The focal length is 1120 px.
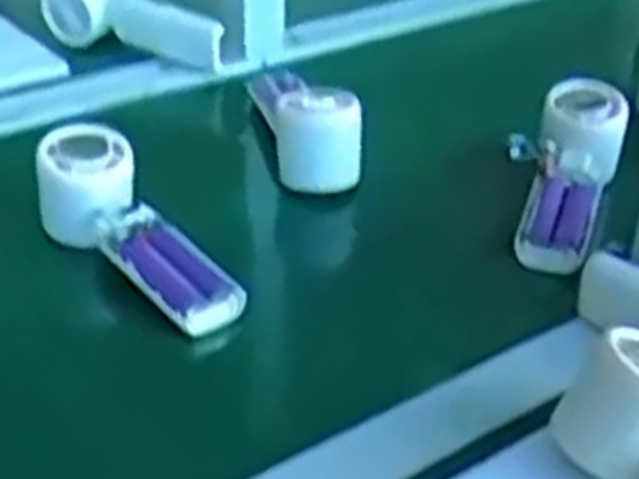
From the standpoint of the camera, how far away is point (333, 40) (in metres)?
1.316

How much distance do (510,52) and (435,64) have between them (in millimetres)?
107

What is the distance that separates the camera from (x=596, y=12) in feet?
3.489

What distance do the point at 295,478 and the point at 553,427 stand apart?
4.86 inches

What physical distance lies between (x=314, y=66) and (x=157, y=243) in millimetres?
757

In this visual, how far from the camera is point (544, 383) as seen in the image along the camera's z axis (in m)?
0.564

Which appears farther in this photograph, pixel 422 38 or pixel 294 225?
pixel 422 38

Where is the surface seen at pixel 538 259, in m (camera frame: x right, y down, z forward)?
(0.134, 0.012, 0.679)

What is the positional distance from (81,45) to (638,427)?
0.621 m

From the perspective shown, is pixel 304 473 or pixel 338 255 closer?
pixel 304 473

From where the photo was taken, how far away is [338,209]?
76.9 centimetres

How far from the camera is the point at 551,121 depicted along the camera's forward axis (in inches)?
29.92

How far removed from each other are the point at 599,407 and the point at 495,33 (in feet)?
2.519

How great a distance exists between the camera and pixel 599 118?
2.491ft

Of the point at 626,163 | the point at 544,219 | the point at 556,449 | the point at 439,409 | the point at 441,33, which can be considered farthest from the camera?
the point at 441,33

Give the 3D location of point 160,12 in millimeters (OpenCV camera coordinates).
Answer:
(-126, -180, 904)

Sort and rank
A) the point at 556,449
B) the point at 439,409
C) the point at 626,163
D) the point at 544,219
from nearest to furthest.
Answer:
1. the point at 556,449
2. the point at 439,409
3. the point at 544,219
4. the point at 626,163

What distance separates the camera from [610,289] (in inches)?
23.13

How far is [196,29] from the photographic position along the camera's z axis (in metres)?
0.893

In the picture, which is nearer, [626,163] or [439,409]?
[439,409]

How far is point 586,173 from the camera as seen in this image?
737 millimetres

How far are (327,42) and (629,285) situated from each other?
0.805m

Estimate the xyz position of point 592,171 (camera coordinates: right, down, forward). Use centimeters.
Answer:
(18.1, -4.5, 73.9)
